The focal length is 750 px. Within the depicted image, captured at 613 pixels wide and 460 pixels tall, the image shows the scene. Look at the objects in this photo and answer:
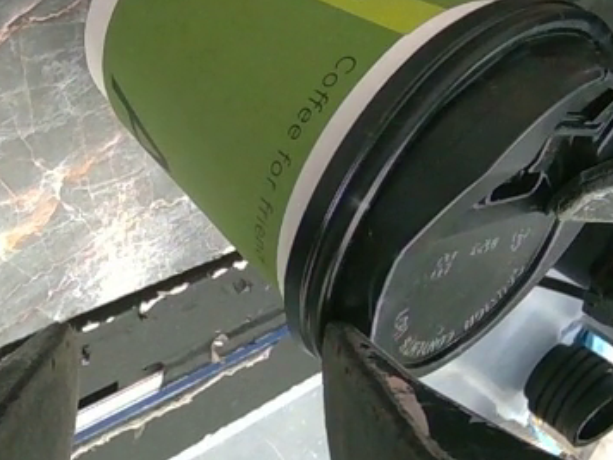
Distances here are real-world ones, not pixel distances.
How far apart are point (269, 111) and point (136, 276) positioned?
145 millimetres

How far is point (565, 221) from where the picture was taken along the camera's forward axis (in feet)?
0.57

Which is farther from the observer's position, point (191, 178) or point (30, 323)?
point (30, 323)

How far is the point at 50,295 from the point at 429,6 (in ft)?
0.53

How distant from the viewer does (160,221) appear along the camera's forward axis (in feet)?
0.88

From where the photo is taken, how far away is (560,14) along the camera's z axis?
0.14 meters

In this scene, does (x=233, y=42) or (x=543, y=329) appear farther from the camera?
(x=543, y=329)

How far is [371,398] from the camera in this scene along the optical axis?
0.10 meters

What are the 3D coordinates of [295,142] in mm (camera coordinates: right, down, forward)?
(-3, -16, 141)

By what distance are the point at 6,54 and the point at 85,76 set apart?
2.7 centimetres

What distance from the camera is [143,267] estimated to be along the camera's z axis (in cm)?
27.4

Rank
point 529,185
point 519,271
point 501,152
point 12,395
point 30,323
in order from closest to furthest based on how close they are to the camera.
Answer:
point 12,395, point 501,152, point 529,185, point 519,271, point 30,323

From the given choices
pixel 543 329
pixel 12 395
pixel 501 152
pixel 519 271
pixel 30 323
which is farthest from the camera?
pixel 543 329

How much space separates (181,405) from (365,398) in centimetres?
25.3

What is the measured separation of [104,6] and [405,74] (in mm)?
98

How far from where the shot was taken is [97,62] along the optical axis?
198mm

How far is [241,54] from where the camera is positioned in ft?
0.51

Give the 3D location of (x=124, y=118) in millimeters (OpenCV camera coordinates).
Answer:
(-49, -30, 195)

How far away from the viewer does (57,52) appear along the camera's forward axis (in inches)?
7.80

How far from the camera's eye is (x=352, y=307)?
0.14 meters

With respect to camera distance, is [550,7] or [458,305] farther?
[458,305]

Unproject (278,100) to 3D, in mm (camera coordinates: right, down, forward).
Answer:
(-6, -25, 146)

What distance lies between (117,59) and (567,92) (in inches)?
4.28
